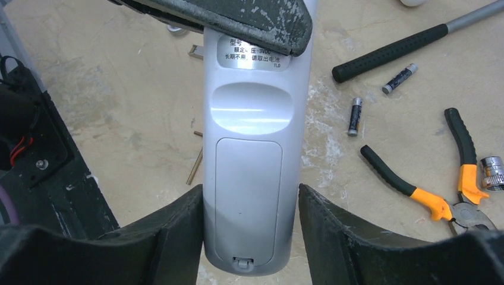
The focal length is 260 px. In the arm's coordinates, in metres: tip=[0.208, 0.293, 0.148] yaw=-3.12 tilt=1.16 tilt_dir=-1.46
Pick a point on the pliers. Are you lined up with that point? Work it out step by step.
Pliers: pixel (466, 218)
Spot straight below the gripper: (253, 191)
Offset right in the picture ~ 0.166 m
Offset up in the picture ~ -0.011 m
Picture right, in the arm's axes = (cos(yaw), sin(yaw)) = (cos(-3.12), sin(-3.12)) = (-1.000, -0.022)
Picture up, in the arm's axes = (-sin(yaw), cos(yaw)) = (0.022, -1.000)
Move = offset right * picture right + offset up * picture up = 0.166 * (-1.000, -0.022) + (-0.011) * (0.022, -1.000) = (-0.166, 0.007) m
Goal = tip + move = (0.208, 0.293) + (-0.166, 0.007) = (0.042, 0.300) m
Length of the move = sqrt((-0.166)**2 + 0.007**2) = 0.166 m
Lined up (within 0.02 m)? 0.166 >= 0.02, so no
